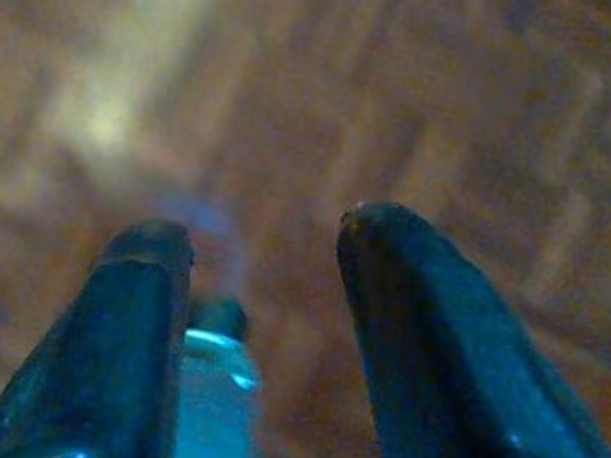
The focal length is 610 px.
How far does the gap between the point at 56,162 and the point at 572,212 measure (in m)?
0.57

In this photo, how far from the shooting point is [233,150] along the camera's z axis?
0.65 meters

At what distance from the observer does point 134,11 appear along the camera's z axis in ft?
2.05

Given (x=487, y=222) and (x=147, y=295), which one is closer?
(x=147, y=295)

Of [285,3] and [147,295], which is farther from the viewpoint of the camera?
[285,3]

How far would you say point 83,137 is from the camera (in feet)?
2.09

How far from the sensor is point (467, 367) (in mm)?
62

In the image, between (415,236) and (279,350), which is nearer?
(415,236)

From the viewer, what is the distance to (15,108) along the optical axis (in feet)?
2.05

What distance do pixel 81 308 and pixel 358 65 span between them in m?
0.62

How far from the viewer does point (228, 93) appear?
0.65m

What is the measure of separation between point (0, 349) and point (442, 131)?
0.54 m

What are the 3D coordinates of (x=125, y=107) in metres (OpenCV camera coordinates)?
(-0.196, -0.131, 0.638)

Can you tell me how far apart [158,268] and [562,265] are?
69.9 cm

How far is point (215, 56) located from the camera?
63.8 cm

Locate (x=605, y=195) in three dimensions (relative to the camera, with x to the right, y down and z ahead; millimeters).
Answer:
(332, -38, 700)

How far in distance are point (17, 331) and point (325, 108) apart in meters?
0.42

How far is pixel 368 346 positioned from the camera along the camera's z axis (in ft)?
0.29

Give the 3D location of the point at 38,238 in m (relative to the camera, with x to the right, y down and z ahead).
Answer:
(-0.292, 0.010, 0.643)

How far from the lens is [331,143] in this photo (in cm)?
66.2
